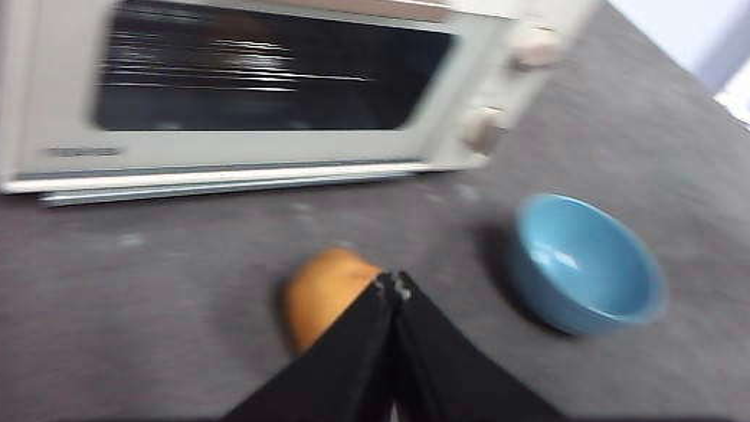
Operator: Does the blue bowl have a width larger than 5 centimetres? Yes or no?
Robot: Yes
